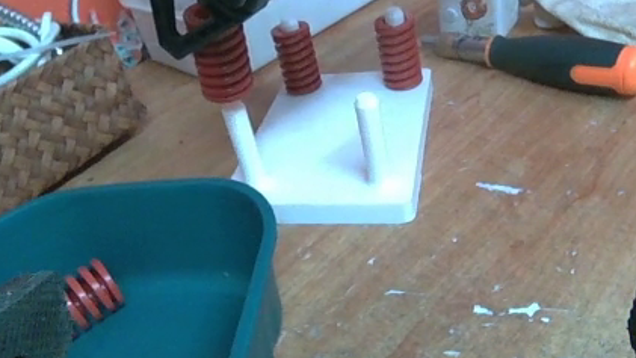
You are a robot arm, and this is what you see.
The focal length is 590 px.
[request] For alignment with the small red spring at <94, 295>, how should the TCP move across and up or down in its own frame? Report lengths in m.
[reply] left by 0.130 / down by 0.152
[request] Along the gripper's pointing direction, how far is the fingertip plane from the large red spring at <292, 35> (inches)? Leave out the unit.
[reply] 13.5
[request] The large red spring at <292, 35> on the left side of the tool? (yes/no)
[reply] yes
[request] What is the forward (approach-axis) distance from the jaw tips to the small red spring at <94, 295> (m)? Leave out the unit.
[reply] 0.152
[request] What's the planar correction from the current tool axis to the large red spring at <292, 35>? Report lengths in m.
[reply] left by 0.043 / down by 0.080
